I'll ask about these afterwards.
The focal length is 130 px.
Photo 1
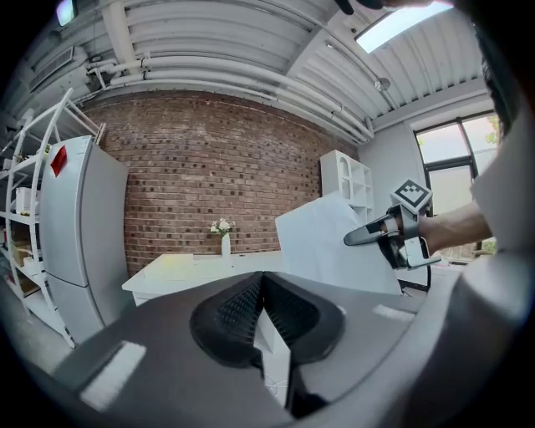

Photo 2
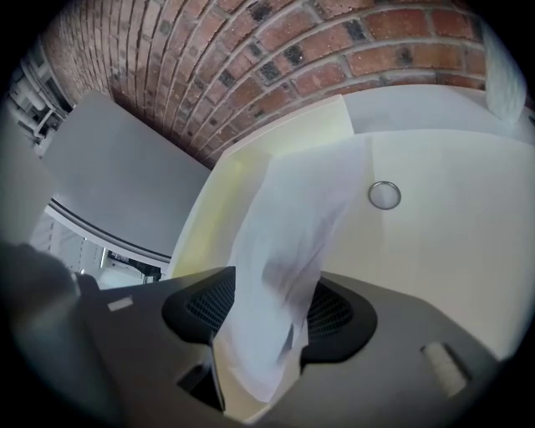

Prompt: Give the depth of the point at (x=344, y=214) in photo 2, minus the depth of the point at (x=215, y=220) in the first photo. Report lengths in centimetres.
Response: -101.8 cm

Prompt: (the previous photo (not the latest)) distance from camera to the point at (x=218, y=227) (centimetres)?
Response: About 101.4 cm

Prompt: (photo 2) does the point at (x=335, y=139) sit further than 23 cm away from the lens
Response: No

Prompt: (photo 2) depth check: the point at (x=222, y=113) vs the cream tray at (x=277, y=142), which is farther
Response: The point at (x=222, y=113)

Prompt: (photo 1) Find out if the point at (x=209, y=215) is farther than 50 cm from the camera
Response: Yes

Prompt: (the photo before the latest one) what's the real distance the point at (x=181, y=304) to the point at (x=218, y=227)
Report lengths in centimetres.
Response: About 102.7 cm

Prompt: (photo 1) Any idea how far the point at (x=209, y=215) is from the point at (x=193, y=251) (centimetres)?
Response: About 36.8 cm

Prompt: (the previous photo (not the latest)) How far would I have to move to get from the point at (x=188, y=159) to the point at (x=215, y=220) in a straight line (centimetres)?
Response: About 64.5 cm

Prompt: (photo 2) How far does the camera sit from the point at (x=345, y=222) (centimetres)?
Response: About 10.5 cm

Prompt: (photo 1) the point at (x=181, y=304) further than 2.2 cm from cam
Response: Yes

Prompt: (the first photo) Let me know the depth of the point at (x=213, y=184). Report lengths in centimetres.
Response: About 113.0 cm

